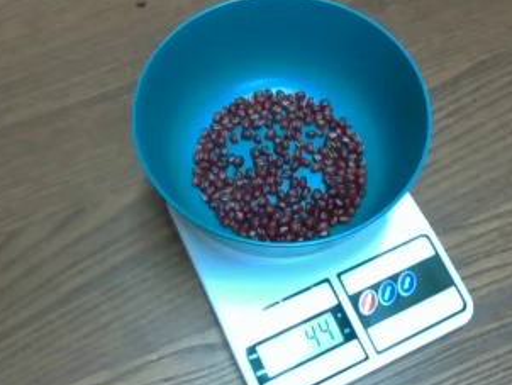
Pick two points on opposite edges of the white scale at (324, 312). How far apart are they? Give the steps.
True size ≈ 15.0 cm
Opposite edges: (218, 318), (423, 215)
Size in the image = √((423 - 218)² + (318 - 215)²) = 229 px
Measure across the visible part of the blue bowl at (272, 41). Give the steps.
True size ≈ 16.6 cm
Opposite edges: (133, 102), (430, 139)
Size in the image = √((430 - 133)² + (139 - 102)²) = 299 px
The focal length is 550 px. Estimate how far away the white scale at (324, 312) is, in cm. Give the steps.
Depth = focal length · true size / size in the image = 550 · 15.0 / 229 = 36.0 cm
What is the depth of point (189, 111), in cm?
35.9
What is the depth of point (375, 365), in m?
0.337
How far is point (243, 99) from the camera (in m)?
0.379
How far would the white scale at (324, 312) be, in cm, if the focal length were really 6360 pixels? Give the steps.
Depth = focal length · true size / size in the image = 6360 · 15.0 / 229 = 416.6 cm
